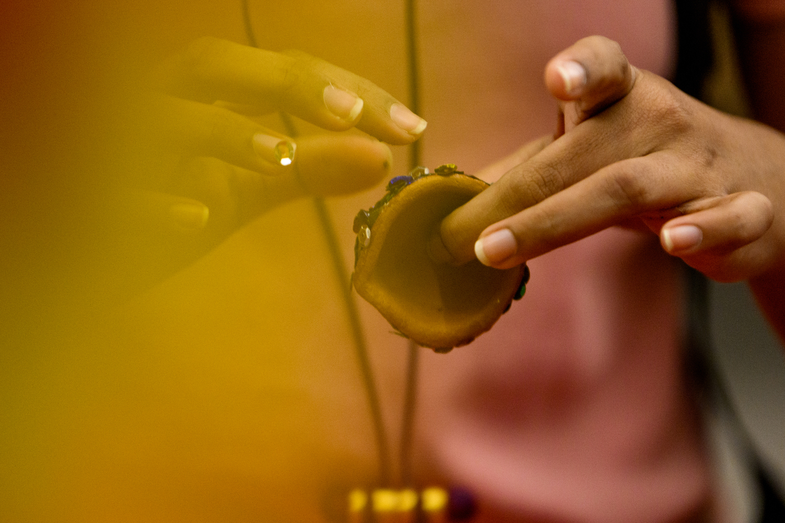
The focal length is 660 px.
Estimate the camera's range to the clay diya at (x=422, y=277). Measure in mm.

233

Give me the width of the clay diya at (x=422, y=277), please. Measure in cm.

6.2

